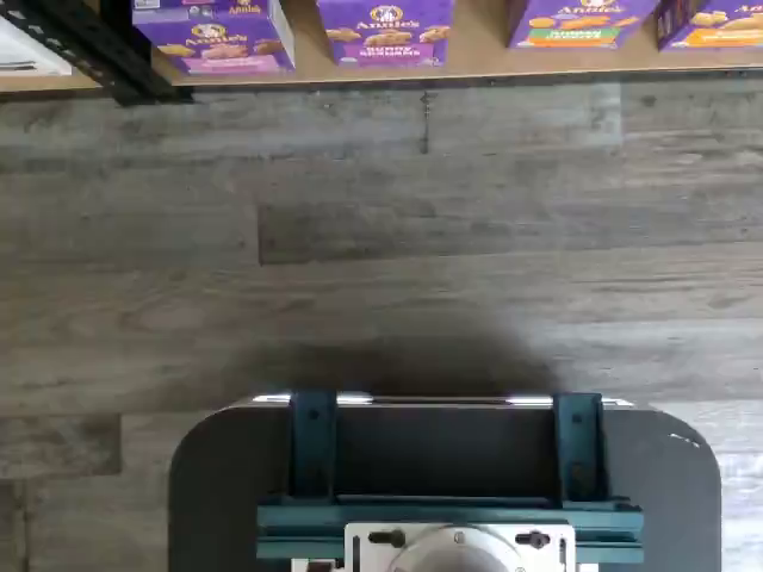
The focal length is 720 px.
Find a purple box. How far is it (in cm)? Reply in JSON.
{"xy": [565, 24], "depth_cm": 82.8}
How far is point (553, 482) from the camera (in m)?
0.632
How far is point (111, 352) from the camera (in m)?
1.002
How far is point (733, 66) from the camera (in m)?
0.928
